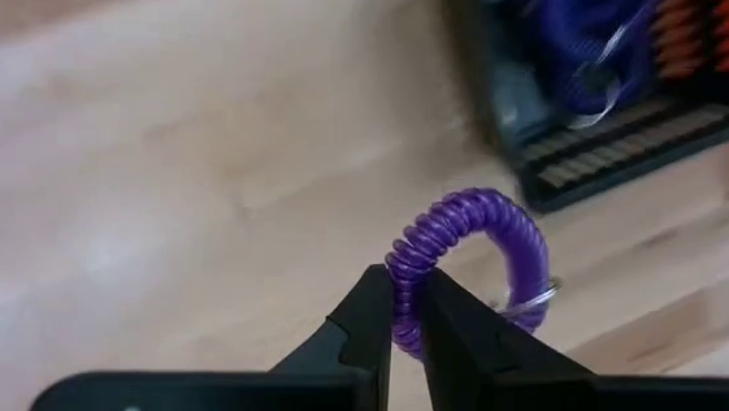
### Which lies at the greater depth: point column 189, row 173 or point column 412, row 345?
Point column 189, row 173.

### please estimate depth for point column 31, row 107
15.8 cm.

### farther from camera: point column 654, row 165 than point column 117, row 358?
No.

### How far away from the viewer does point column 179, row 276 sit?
18.0 cm.

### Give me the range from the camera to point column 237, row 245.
18.1 cm.

